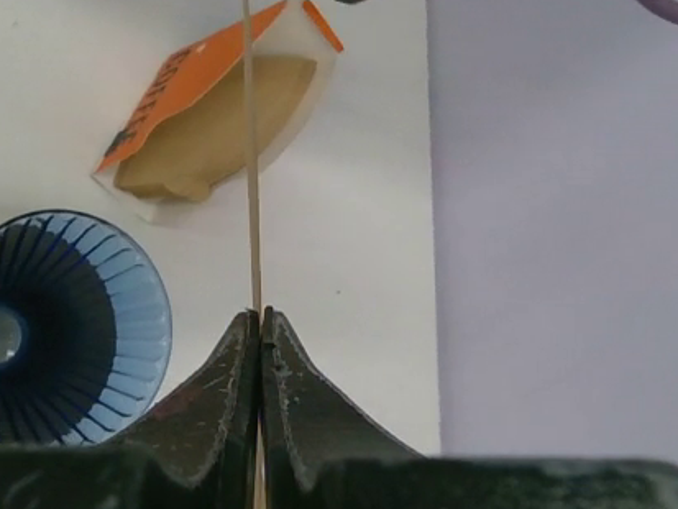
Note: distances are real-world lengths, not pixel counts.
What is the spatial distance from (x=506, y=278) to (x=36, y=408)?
0.522m

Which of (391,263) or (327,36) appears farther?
(391,263)

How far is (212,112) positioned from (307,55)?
7.7 cm

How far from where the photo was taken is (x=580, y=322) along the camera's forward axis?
2.080 feet

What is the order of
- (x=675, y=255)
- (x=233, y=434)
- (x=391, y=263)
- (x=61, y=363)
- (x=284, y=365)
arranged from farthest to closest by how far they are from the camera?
(x=391, y=263) → (x=675, y=255) → (x=61, y=363) → (x=284, y=365) → (x=233, y=434)

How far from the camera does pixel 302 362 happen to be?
0.368 ft

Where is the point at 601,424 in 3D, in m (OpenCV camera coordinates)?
(0.236, 0.154, 0.607)

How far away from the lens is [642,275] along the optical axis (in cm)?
60.5

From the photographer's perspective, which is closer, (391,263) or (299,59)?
(299,59)

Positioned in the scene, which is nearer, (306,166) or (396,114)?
(306,166)

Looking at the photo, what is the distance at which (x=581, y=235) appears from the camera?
645 millimetres

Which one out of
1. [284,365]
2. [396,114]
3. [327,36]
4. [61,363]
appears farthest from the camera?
[396,114]

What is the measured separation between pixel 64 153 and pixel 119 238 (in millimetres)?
187

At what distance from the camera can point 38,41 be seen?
40.8cm

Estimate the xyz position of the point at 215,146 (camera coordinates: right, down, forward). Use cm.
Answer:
(-8.4, -7.3, 43.0)

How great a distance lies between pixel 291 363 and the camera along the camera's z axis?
0.361ft

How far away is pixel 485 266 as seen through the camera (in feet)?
2.316

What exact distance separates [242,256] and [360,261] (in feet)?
0.497

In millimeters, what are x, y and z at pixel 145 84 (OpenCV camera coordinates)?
(-145, -128, 469)

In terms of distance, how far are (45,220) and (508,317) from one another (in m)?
0.531

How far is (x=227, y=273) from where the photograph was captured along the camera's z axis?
50.5 cm

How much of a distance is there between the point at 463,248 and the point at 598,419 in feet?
0.715

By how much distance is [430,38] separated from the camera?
0.797m
